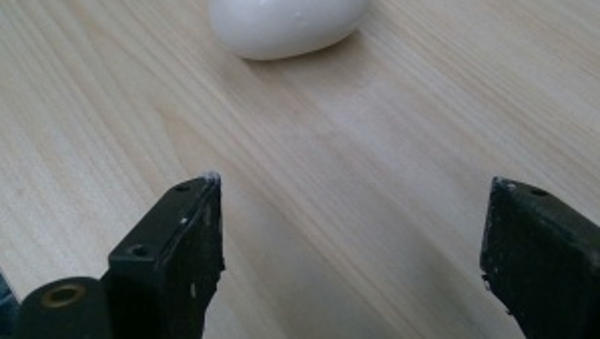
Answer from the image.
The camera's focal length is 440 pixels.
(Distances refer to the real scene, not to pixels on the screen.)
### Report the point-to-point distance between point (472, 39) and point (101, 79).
132 millimeters

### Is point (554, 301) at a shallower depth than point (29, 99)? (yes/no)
yes

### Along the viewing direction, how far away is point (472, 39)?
150 millimeters

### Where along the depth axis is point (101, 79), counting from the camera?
158 millimeters

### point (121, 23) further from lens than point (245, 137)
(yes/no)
yes

